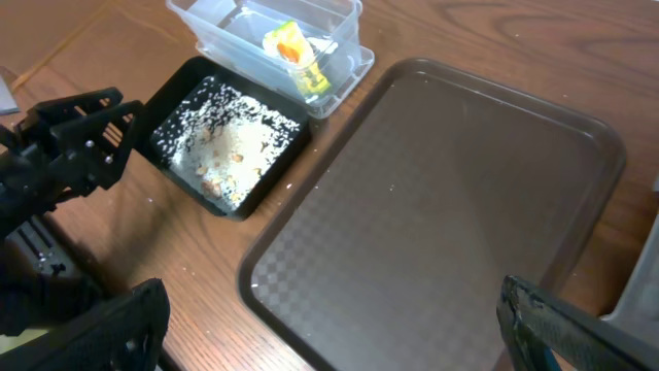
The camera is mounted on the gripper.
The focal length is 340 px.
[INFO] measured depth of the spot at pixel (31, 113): 13 inches
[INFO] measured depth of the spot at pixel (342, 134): 18 inches
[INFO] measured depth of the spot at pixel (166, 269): 18 inches
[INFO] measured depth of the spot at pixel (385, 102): 19 inches
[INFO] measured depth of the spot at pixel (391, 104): 18 inches
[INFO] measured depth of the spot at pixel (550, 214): 14 inches
